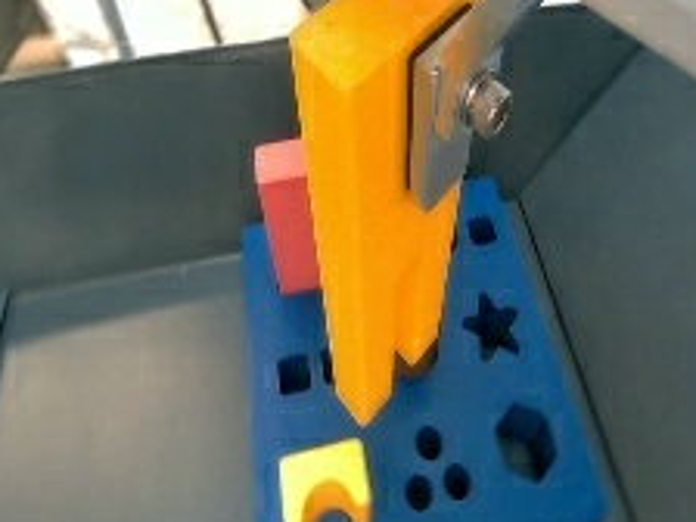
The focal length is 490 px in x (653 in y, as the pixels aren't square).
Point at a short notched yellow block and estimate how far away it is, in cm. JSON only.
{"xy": [334, 476], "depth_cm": 27.6}
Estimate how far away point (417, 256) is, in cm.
18.6
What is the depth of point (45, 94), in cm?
35.2
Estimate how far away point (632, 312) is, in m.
0.387
